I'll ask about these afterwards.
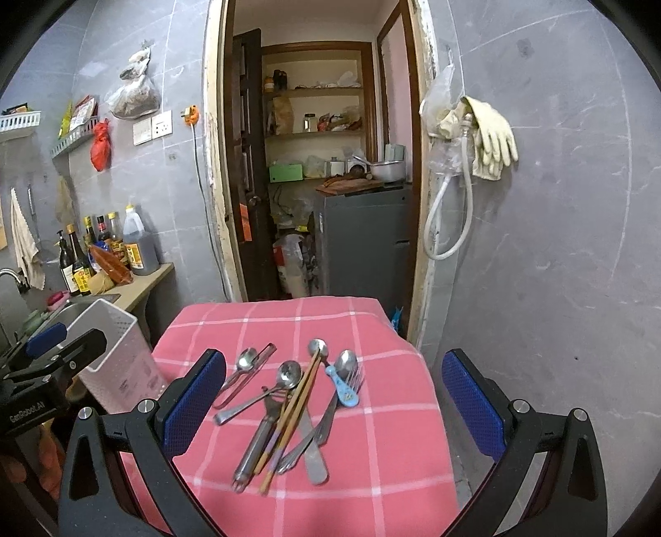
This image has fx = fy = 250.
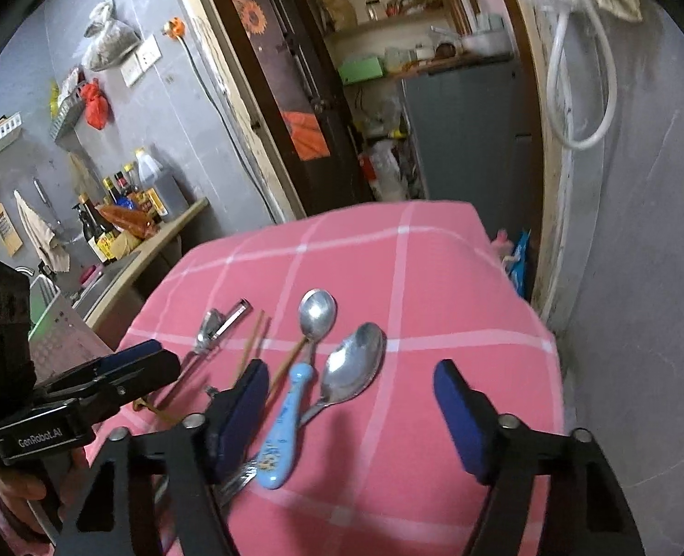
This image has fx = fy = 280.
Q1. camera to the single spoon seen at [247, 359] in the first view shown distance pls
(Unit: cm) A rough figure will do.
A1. 38

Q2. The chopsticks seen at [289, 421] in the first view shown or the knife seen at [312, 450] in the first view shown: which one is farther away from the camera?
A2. chopsticks

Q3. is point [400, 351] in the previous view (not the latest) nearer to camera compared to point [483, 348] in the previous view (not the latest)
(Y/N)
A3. Y

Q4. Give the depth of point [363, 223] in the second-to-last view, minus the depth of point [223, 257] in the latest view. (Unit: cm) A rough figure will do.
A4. 85

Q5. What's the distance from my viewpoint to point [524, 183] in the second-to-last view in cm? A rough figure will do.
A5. 46

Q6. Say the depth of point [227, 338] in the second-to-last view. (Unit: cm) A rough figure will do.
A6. 43

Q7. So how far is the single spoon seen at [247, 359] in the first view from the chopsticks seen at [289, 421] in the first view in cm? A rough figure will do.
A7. 14

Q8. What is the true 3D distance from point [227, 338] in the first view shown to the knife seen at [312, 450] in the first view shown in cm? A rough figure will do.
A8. 27

